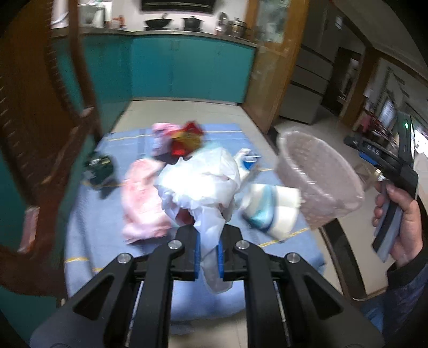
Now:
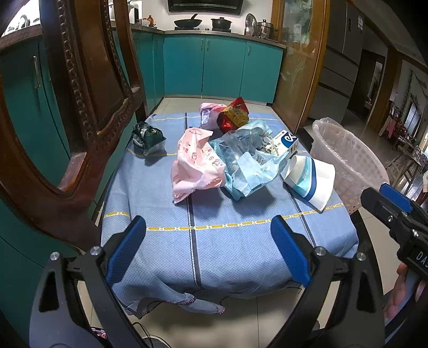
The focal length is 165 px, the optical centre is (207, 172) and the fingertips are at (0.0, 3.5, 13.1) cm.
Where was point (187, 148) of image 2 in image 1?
[134, 187]
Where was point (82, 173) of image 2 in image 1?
[38, 228]
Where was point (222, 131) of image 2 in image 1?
[174, 158]
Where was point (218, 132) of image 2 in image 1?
[170, 159]
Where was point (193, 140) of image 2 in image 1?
[139, 176]
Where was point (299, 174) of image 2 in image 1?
[256, 206]
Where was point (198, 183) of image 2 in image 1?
[142, 233]
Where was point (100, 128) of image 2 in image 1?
[47, 174]
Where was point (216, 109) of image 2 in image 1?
[168, 132]
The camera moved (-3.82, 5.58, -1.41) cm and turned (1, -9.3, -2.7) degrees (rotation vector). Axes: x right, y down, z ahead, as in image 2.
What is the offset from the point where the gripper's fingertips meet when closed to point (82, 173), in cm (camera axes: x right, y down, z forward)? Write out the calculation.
Match in image 1: (38, 228)
Lens distortion: too large to triangulate
Estimated depth ≈ 13.9 cm
Right of the camera ≈ -13.4 cm
Down from the camera ≈ 0.0 cm
Offset = (right, down, depth) − fingertips = (-13.4, 0.0, 13.9) − (0.0, 3.5, 13.1) = (-13.4, -3.5, 0.8) cm
Is that point where the fingertips would close? no
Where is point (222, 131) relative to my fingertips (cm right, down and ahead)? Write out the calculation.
Match in image 1: (174, 158)
Lens distortion: small
With the camera's turn undone = (174, 158) rotated by (-1, 9.3, 2.7) degrees = (202, 160)
Shift in y = 160 − 131 = 29 px
Pixels from centre = 160 − 172 = -12 px
Depth = (focal length × move down − pixels from centre × move ahead) ÷ shift = (165 × 5.58 − (-12) × (-1.41)) ÷ 29 = (920.7 − 16.92) ÷ 29 = 903.78 ÷ 29 = 31.2 cm
Right of the camera ≈ 3.0 cm
Down from the camera ≈ -8.0 cm
Offset = (right, down, depth) − fingertips = (3.0, -8.0, 31.2) − (0.0, 3.5, 13.1) = (3.0, -11.5, 18.1) cm
Is that point where the fingertips would close? no
